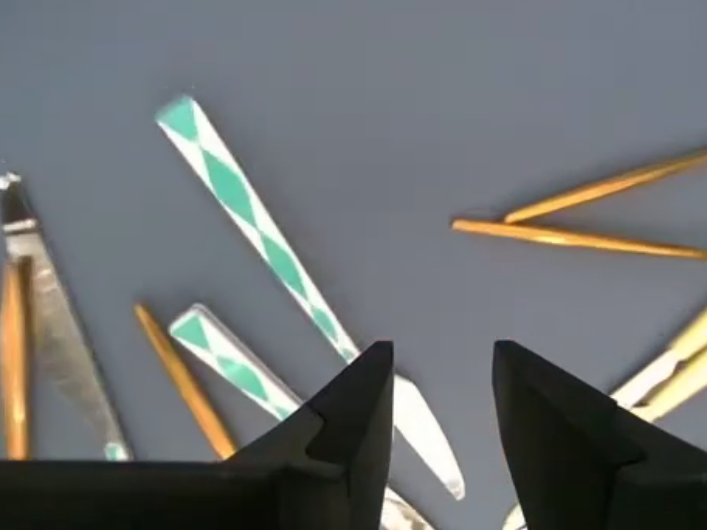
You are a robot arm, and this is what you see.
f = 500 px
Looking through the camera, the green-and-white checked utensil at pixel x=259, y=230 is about 20.0 cm away.
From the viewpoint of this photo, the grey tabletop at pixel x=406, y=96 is 19.5 cm away.
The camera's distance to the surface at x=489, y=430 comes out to 25.7 cm.
